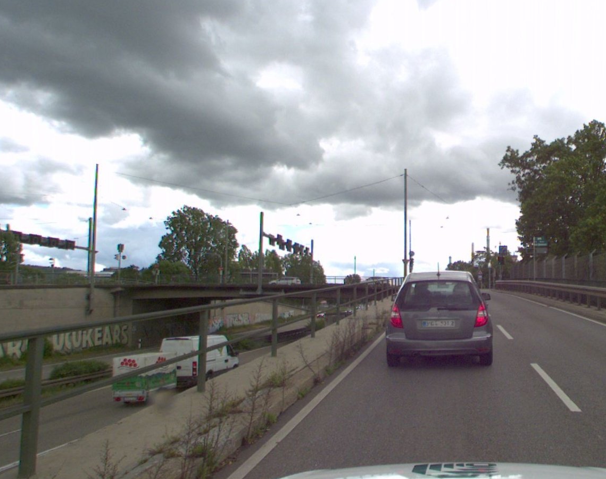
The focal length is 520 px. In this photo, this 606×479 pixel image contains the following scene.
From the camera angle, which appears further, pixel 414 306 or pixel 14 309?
pixel 14 309

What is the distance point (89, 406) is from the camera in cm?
2549

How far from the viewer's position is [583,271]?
20583 mm

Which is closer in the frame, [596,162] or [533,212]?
[533,212]

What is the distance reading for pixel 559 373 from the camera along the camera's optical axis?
22.6 ft

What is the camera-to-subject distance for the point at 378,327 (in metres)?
13.1

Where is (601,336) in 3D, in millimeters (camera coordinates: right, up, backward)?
(6806, -2169, -10418)

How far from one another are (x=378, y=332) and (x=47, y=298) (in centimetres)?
4579

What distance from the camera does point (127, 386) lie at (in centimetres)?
2305

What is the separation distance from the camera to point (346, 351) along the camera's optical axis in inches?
352

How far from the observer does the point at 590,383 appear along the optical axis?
6.26 meters

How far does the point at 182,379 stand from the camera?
26.7 m

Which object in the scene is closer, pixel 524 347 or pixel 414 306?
pixel 414 306

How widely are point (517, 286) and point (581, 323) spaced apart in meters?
27.1

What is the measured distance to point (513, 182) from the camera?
40577mm

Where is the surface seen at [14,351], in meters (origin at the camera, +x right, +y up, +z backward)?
(-21.59, -8.98, -48.69)

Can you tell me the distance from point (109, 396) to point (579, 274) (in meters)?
20.5

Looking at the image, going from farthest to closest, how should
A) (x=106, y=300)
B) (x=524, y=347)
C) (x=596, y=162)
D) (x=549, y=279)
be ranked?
(x=106, y=300) > (x=596, y=162) > (x=549, y=279) > (x=524, y=347)

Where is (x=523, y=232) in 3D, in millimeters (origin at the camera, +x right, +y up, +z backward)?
(18602, 651, -40452)

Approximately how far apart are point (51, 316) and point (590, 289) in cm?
4784

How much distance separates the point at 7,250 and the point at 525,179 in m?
53.4

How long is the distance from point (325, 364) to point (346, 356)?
1327 mm

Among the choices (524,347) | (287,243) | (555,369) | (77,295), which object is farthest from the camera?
(287,243)
